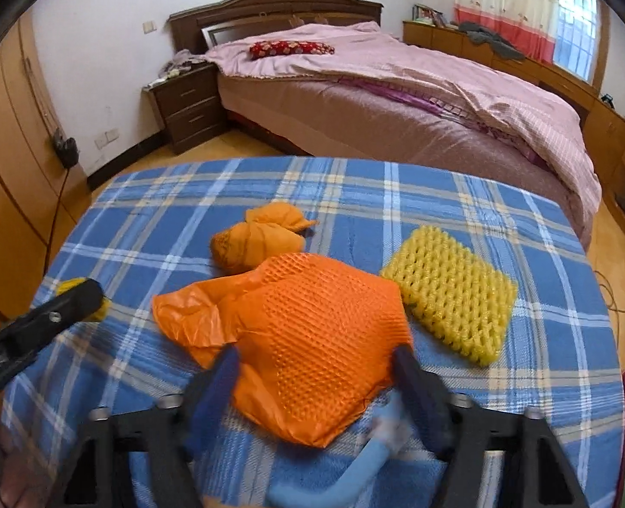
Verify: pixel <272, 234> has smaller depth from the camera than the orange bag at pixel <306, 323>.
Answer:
no
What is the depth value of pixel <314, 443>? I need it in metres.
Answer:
approximately 0.087 metres
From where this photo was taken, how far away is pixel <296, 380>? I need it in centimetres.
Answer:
approximately 9.9 centimetres
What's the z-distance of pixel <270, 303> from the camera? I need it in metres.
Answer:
approximately 0.119 metres
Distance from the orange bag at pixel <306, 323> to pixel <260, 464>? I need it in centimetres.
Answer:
approximately 7.2 centimetres
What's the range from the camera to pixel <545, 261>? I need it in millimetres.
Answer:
approximately 152 millimetres
